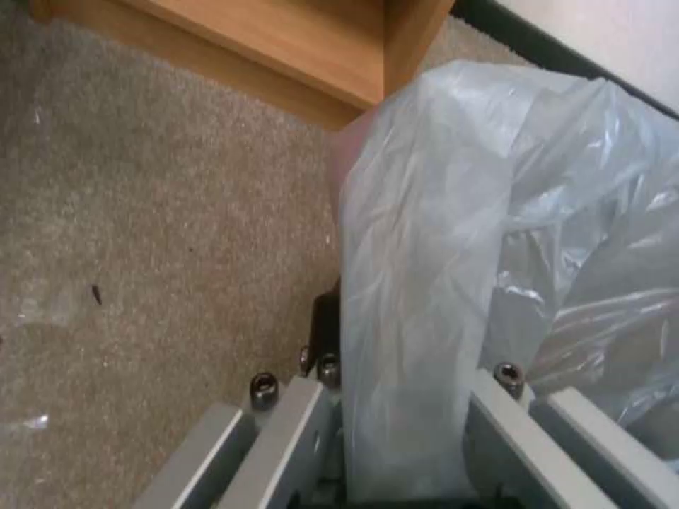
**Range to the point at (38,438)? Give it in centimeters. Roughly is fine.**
That's 27 centimeters.

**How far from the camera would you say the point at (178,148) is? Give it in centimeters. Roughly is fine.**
That's 39 centimeters.

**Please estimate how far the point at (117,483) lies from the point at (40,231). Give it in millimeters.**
Estimated: 185 millimeters.

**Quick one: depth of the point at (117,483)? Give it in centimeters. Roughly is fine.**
29 centimeters, roughly.

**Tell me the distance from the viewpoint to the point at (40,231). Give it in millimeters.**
It's about 313 millimeters away.

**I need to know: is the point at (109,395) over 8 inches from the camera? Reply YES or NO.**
YES.

